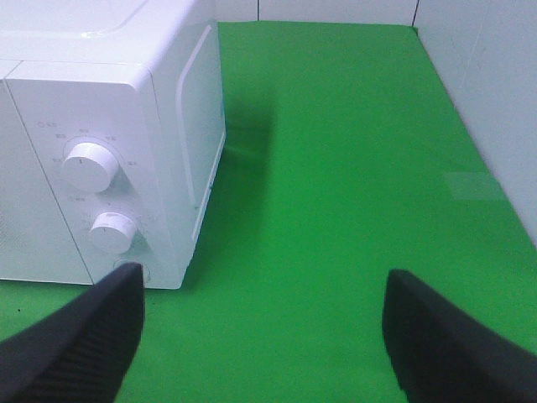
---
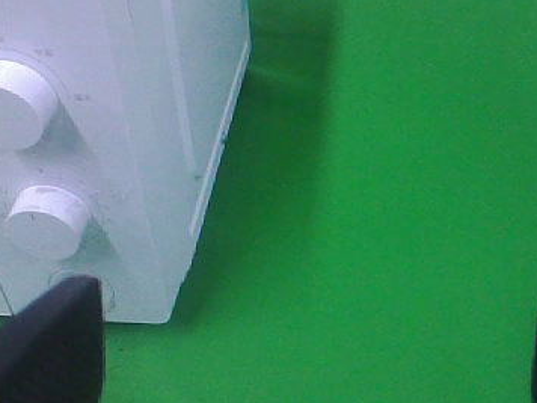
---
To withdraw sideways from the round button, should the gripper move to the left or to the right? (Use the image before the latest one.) right
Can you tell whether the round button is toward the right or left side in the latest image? left
